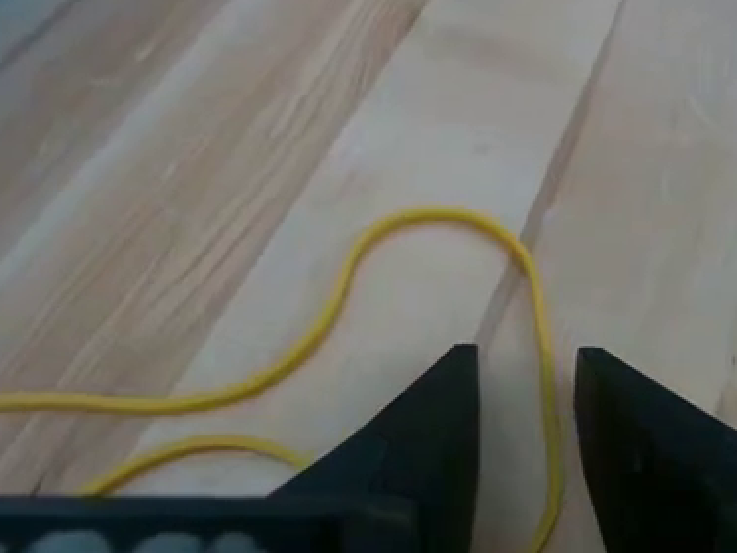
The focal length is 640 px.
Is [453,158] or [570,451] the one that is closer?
[570,451]

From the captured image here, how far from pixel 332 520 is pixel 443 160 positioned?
7.7 cm

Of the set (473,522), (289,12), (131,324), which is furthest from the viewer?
(289,12)

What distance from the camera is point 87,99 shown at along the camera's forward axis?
0.12 m

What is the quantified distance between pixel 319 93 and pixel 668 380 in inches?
2.98

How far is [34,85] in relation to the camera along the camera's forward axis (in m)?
0.12

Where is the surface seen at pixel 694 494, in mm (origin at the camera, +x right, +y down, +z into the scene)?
(32, 22, 59)

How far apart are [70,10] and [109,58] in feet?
0.06

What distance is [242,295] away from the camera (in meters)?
0.10

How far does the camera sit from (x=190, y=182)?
0.358 ft

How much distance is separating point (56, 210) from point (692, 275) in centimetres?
10.0

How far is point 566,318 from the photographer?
90 millimetres

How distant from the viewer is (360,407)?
0.09 meters

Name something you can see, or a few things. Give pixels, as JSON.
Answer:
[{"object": "yellow band", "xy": [431, 216]}]

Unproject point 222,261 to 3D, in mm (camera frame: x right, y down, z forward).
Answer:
(-22, -2, 103)

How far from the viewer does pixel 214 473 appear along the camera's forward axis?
0.298 feet

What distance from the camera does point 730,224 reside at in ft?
0.30

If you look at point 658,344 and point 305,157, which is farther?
point 305,157
